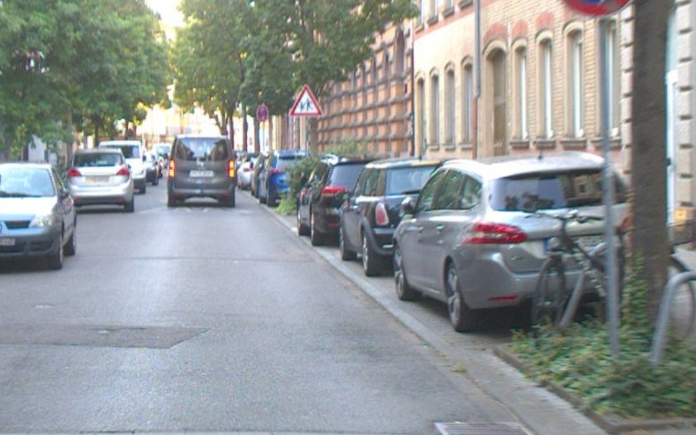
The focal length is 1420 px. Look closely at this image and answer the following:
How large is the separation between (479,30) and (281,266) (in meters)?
15.5

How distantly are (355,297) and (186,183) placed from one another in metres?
22.5

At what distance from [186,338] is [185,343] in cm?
42

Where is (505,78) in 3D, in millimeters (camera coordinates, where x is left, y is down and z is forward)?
(-3421, -2890, 31198)

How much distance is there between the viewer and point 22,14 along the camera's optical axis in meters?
35.4

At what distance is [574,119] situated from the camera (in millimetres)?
26424

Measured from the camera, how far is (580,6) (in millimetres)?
9075

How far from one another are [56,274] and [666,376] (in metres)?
11.1

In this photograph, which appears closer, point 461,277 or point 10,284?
point 461,277

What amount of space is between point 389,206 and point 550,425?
31.9ft

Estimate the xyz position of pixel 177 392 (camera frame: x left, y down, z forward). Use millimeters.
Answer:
(1141, 1112, 9519)

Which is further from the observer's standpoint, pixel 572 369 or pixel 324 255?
pixel 324 255

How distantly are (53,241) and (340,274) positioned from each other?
3.96m

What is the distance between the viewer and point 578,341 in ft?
33.6

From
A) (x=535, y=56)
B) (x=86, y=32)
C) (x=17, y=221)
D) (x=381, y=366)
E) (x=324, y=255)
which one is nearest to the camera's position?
(x=381, y=366)

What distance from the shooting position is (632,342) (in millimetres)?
9928

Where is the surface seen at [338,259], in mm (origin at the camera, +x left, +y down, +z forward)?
(150, 579, 20484)

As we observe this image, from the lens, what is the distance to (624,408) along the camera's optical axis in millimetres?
8684

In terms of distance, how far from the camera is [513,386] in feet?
32.1

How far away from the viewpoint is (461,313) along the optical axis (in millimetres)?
12889

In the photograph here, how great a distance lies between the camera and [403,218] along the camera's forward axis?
15616 mm

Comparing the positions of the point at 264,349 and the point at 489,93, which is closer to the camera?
the point at 264,349

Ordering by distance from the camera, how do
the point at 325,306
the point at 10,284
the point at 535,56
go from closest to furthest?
the point at 325,306
the point at 10,284
the point at 535,56
